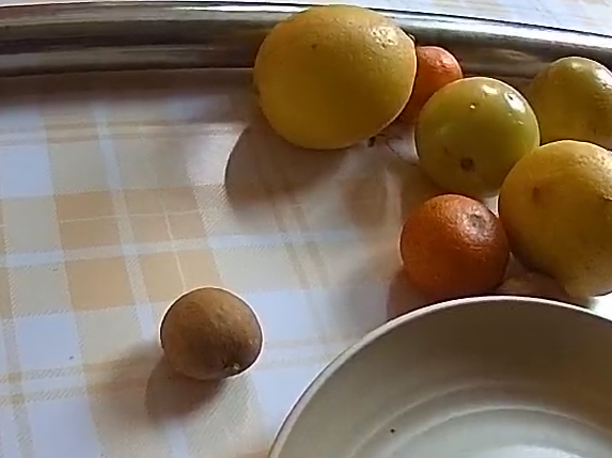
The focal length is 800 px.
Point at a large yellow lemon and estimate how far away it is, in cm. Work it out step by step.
Pixel: (331, 73)
Edges: (253, 77), (413, 77)
Span in pixels = 413 − 253 = 160 px
Physical span ≈ 5.8 cm
Depth = focal length × physical span / span in pixels = 800 × 5.8 / 160 = 29.0 cm
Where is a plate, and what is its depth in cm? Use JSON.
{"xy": [538, 424], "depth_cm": 25.1}
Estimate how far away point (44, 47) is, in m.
0.267
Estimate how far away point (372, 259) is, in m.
0.278
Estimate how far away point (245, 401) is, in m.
0.232
